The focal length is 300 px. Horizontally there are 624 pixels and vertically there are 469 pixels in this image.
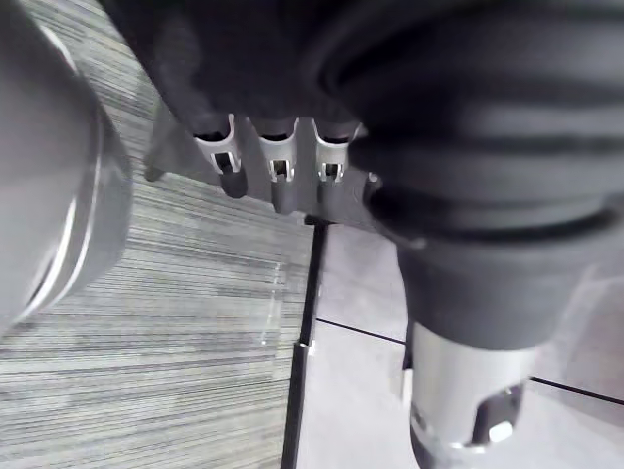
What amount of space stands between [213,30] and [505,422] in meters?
0.14

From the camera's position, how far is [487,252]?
69 mm

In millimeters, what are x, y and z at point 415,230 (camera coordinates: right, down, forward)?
(27, -1, 77)

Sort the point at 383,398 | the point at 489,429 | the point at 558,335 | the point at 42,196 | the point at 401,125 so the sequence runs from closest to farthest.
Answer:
the point at 401,125
the point at 489,429
the point at 42,196
the point at 558,335
the point at 383,398

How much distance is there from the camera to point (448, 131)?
60mm

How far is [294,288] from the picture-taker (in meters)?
0.76

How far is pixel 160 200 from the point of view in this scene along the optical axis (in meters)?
0.59

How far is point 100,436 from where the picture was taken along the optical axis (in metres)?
0.55

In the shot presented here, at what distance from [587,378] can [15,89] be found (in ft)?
1.99

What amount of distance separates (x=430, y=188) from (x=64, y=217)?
0.18 m

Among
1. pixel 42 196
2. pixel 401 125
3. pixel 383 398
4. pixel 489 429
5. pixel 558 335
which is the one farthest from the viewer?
pixel 383 398

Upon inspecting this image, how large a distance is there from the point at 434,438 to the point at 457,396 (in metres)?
0.03

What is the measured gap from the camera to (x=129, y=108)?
53.9 cm

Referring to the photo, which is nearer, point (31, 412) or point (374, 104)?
point (374, 104)

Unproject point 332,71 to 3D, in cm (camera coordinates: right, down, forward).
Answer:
(0.5, -3.7, 7.0)

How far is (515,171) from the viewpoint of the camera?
0.06 meters

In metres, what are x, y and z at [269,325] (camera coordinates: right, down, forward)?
(-0.104, 0.222, 0.730)

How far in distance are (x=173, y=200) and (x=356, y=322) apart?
492 millimetres

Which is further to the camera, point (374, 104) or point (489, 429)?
point (489, 429)

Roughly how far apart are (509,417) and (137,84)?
0.67 metres

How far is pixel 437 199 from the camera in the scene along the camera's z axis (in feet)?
0.23

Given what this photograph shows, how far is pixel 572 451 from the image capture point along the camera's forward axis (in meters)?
0.37

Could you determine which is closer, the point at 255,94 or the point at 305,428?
the point at 255,94
